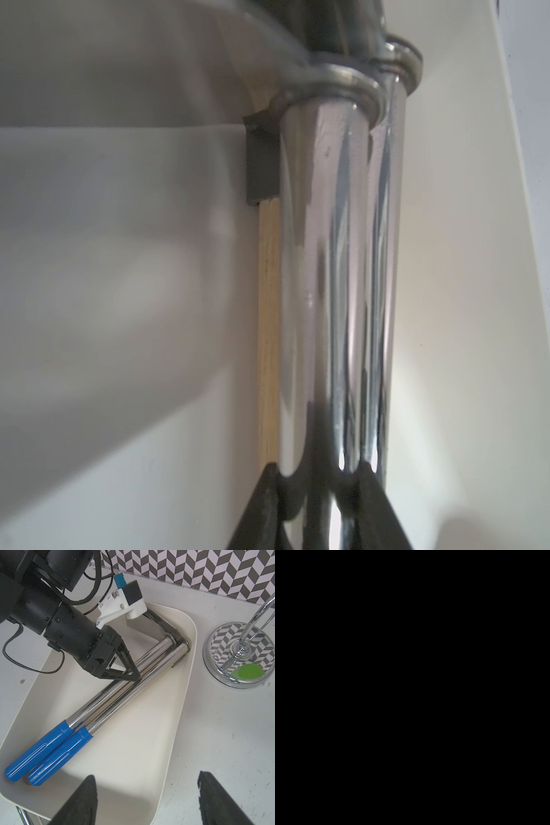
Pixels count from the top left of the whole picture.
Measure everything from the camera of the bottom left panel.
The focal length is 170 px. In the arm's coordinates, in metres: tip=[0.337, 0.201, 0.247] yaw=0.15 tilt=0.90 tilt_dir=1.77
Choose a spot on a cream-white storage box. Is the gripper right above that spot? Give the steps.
Cream-white storage box: at (131, 749)
Where the gripper would land: (141, 771)
Gap right in the image ≈ -0.017 m
Gap up in the image ≈ 0.034 m
Image right, in the arm's axes = (cos(yaw), sin(yaw)) = (cos(0.15), sin(0.15)) = (0.989, 0.149)
Image up, in the arm's axes = (-sin(yaw), cos(yaw)) = (-0.149, 0.989)
Move = gap right * image right + gap up * image up = -0.017 * (0.989, 0.149) + 0.034 * (-0.149, 0.989) = (-0.022, 0.031) m
Target = tip + move = (0.337, 0.201) + (-0.022, 0.031) = (0.315, 0.232) m
Distance to move = sqrt((-0.022)^2 + 0.031^2) = 0.038 m
Lined up (within 0.02 m)? 0.038 >= 0.02, so no
